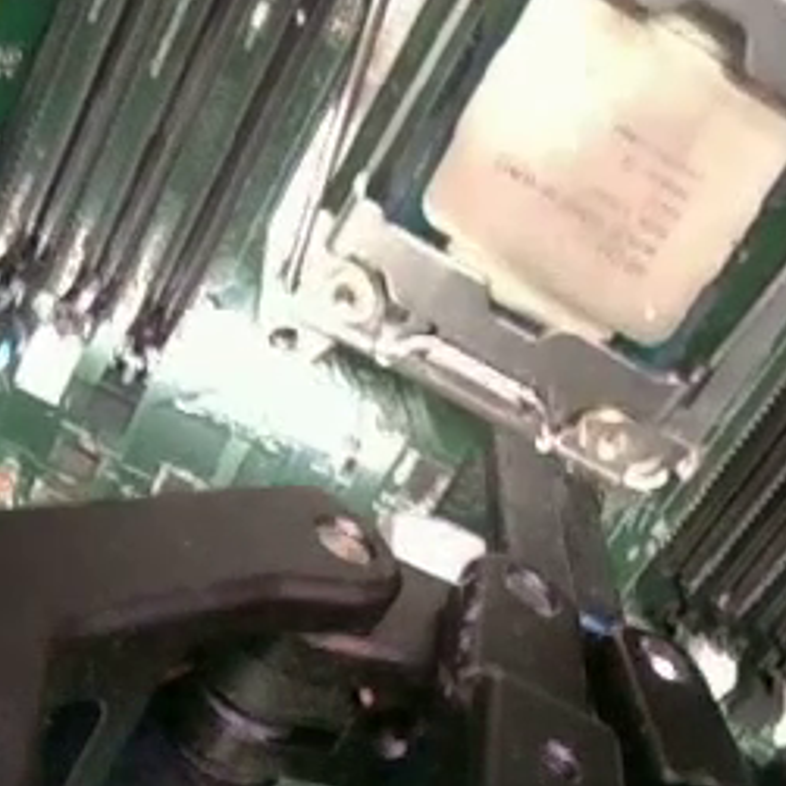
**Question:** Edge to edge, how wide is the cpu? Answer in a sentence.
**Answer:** A gripper closing on the cpu needs an opening of about 4.3 centimeters.

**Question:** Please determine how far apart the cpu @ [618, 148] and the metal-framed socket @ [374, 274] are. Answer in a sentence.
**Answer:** The estimated distance from the metal-framed socket to the cpu is 4.0 centimeters.

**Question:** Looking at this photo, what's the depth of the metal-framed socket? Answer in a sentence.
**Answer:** The camera sees the metal-framed socket at a depth of 18.6 centimeters.

